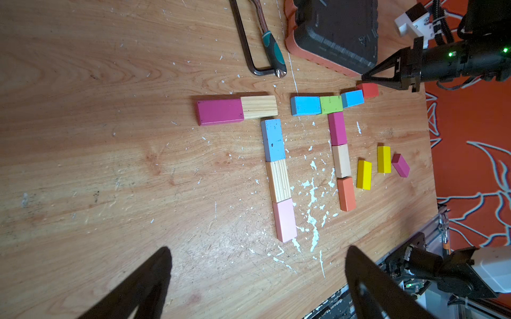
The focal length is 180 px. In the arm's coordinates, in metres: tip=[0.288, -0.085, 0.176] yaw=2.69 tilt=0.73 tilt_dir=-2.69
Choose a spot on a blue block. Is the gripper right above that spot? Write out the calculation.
Blue block: at (270, 125)
Going straight down, the gripper lands at: (199, 204)
Gap right in the picture ≈ 0.099 m
Gap up in the picture ≈ 0.106 m
Picture right, in the arm's axes = (cos(yaw), sin(yaw)) = (cos(2.69), sin(2.69)) = (-0.900, 0.436)
Picture up, in the arm's axes = (-sin(yaw), cos(yaw)) = (-0.436, -0.900)
Move = gap right × picture right + gap up × picture up = 0.099 × (-0.900, 0.436) + 0.106 × (-0.436, -0.900) = (-0.135, -0.052) m
Goal = tip + move = (0.288, -0.085) + (-0.135, -0.052) = (0.153, -0.137) m
Distance to move = √((-0.135)² + (-0.052)²) = 0.145 m
Lined up (within 0.02 m)? 0.145 ≥ 0.02, so no
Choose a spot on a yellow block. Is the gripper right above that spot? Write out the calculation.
Yellow block: at (364, 165)
Going straight down, the gripper lands at: (199, 204)
Gap right in the picture ≈ 0.337 m
Gap up in the picture ≈ 0.050 m
Picture right, in the arm's axes = (cos(yaw), sin(yaw)) = (cos(2.69), sin(2.69)) = (-0.900, 0.436)
Picture up, in the arm's axes = (-sin(yaw), cos(yaw)) = (-0.436, -0.900)
Move = gap right × picture right + gap up × picture up = 0.337 × (-0.900, 0.436) + 0.050 × (-0.436, -0.900) = (-0.325, 0.102) m
Goal = tip + move = (0.288, -0.085) + (-0.325, 0.102) = (-0.037, 0.017) m
Distance to move = √((-0.325)² + 0.102²) = 0.341 m
Lined up (within 0.02 m)? 0.341 ≥ 0.02, so no
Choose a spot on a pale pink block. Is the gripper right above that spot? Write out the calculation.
Pale pink block: at (283, 208)
Going straight down, the gripper lands at: (199, 204)
Gap right in the picture ≈ 0.124 m
Gap up in the picture ≈ -0.014 m
Picture right, in the arm's axes = (cos(yaw), sin(yaw)) = (cos(2.69), sin(2.69)) = (-0.900, 0.436)
Picture up, in the arm's axes = (-sin(yaw), cos(yaw)) = (-0.436, -0.900)
Move = gap right × picture right + gap up × picture up = 0.124 × (-0.900, 0.436) + (-0.014) × (-0.436, -0.900) = (-0.105, 0.067) m
Goal = tip + move = (0.288, -0.085) + (-0.105, 0.067) = (0.183, -0.018) m
Distance to move = √((-0.105)² + 0.067²) = 0.125 m
Lined up (within 0.02 m)? 0.125 ≥ 0.02, so no
